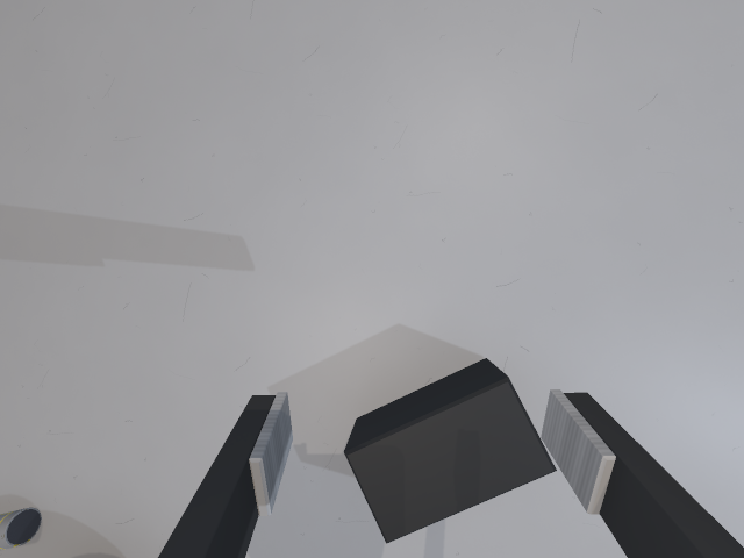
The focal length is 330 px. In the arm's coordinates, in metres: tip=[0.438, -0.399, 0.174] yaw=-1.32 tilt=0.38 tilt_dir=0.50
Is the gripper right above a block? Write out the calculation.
Block: pixel (444, 450)
Spot straight below the gripper: (410, 344)
Gap right in the image ~ 0.012 m
Gap up in the image ~ -0.037 m
Image right, in the arm's axes = (cos(yaw), sin(yaw)) = (cos(-1.32), sin(-1.32)) = (0.248, -0.969)
Image up, in the arm's axes = (-sin(yaw), cos(yaw)) = (0.969, 0.248)
Move = gap right * image right + gap up * image up = 0.012 * (0.248, -0.969) + (-0.037) * (0.969, 0.248) = (-0.033, -0.021) m
Goal = tip + move = (0.438, -0.399) + (-0.033, -0.021) = (0.405, -0.420) m
Length of the move = sqrt((-0.033)**2 + (-0.021)**2) = 0.039 m
Lined up (within 0.02 m)? 0.039 >= 0.02, so no
